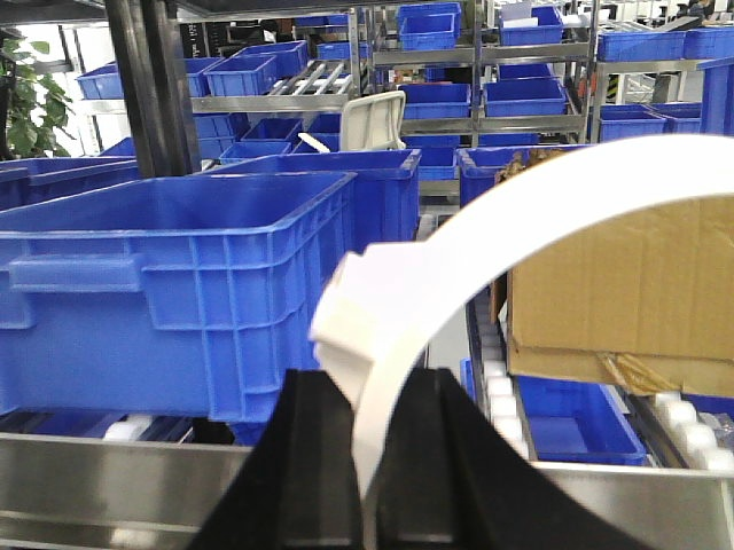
Operator: What is the true 3D distance from the cardboard box at (619,311) to the white curved PVC pipe at (505,211)?
(a) 630 mm (b) 417 mm (c) 276 mm
Robot: b
Operator: Of the cardboard box at (619,311) and the spot at (412,170), which sits deeper in the scene?
(a) the spot at (412,170) (b) the cardboard box at (619,311)
Robot: a
Operator: how far the spot at (606,379) from the spot at (713,343)
(a) 248 mm (b) 89 mm (c) 54 mm (d) 149 mm
Robot: b
Operator: What's the depth of the spot at (642,358) in this frame?
(a) 147 mm (b) 484 mm (c) 267 mm
Robot: b
Operator: Camera-to-white curved PVC pipe at (505,211) range?
(a) 52 mm (b) 108 mm (c) 25 mm (d) 222 mm
Robot: b
Operator: Please verify whether the lens is less than 410 mm from the spot at (202,182).
(a) No (b) Yes
Robot: a
